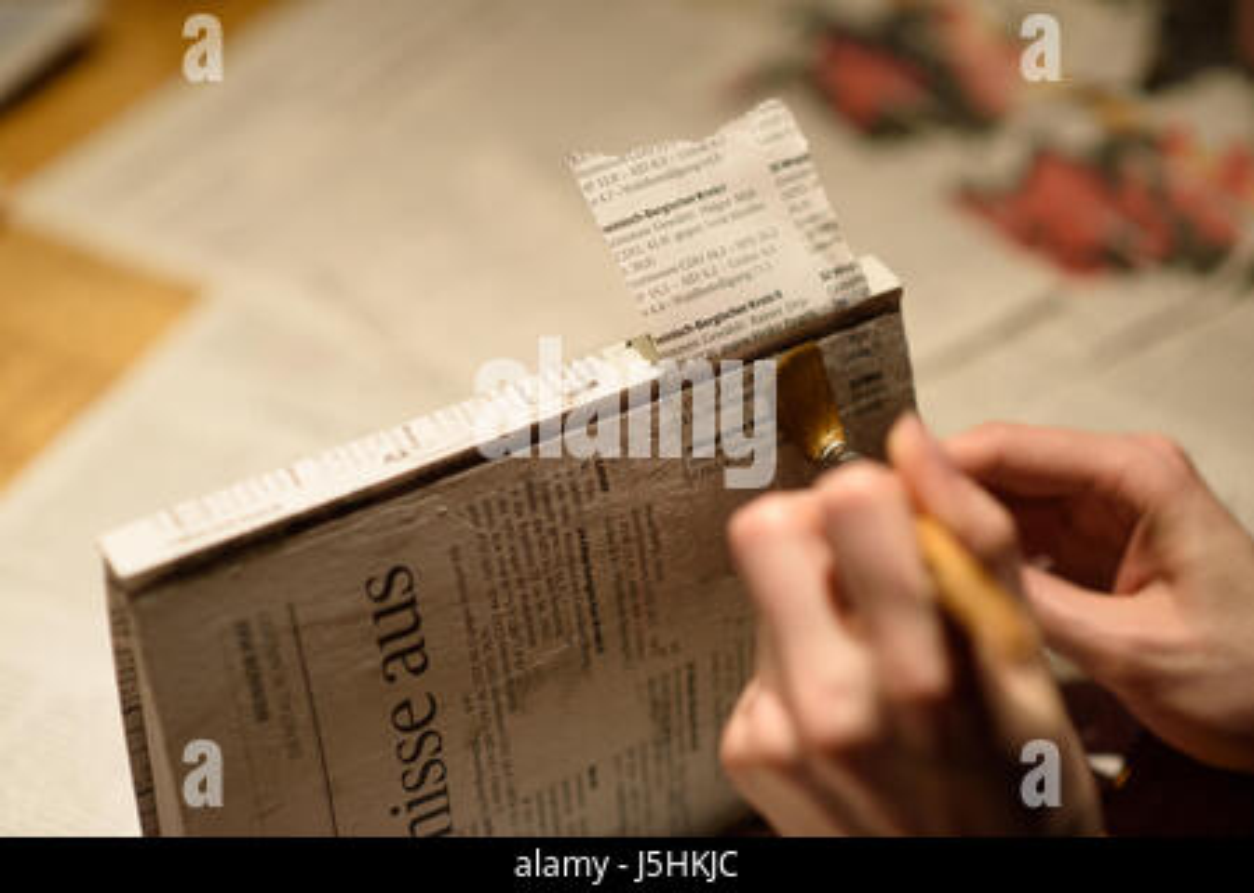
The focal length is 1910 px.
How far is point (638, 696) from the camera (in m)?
0.351
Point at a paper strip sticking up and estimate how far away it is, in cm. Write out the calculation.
Position in the image: (721, 233)
Edge pixels: (571, 168), (867, 288)
Size in the image = sqrt((867 - 571)^2 + (288 - 168)^2) = 319 px
Real size ≈ 5.4 cm
Distance = focal length * real size / size in the image = 1910 * 5.4 / 319 = 32.3 cm
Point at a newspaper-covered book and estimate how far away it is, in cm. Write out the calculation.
Position in the image: (515, 551)
Edge pixels: (146, 830), (872, 260)
Size in the image = sqrt((872 - 146)^2 + (830 - 260)^2) = 923 px
Real size ≈ 15.6 cm
Distance = focal length * real size / size in the image = 1910 * 15.6 / 923 = 32.3 cm
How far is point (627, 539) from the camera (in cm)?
33.1
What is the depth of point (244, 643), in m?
0.305
